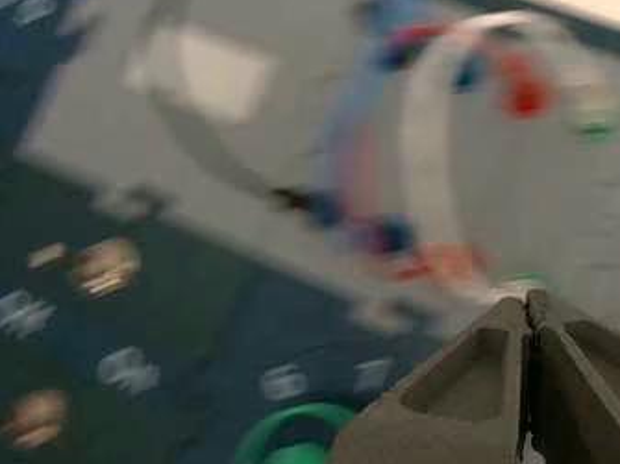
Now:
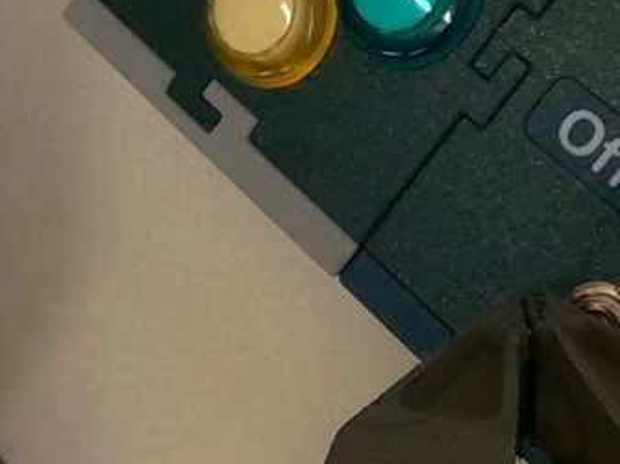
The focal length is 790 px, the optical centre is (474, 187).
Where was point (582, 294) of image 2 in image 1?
[23, 402]
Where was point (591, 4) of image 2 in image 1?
[0, 234]
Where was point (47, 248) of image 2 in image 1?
out of view
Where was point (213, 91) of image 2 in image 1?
out of view
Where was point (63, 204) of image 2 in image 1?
out of view
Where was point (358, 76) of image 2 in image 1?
out of view
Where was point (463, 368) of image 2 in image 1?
on the gripper
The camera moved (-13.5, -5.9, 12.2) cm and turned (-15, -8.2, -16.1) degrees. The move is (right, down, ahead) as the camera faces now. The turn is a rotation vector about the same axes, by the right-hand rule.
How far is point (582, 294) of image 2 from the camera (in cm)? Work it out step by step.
In image 1: (23, 402)
Lens distortion: small
With the camera's turn undone = (23, 402) rotated by (15, 8.2, 16.1) degrees = (157, 79)
Disparity in x = 157 − 582 = -425 px
Pixels from centre = 157 − 474 = -317 px
Depth = (focal length × move right − pixels from centre × move ahead) / disparity = (790 × (-13.5) − (-317) × 12.2) / (-425) = (-10665 − (-3867.4)) / (-425) = -6797.6 / (-425) = 16.0 cm
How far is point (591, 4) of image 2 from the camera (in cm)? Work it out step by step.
In image 1: (0, 234)
Lens distortion: small
With the camera's turn undone = (0, 234) rotated by (15, 8.2, 16.1) degrees = (161, -84)
Disparity in x = 161 − 591 = -430 px
Pixels from centre = 161 − 474 = -313 px
Depth = (focal length × move right − pixels from centre × move ahead) / disparity = (790 × (-13.5) − (-313) × 12.2) / (-430) = (-10665 − (-3818.6)) / (-430) = -6846.4 / (-430) = 15.9 cm
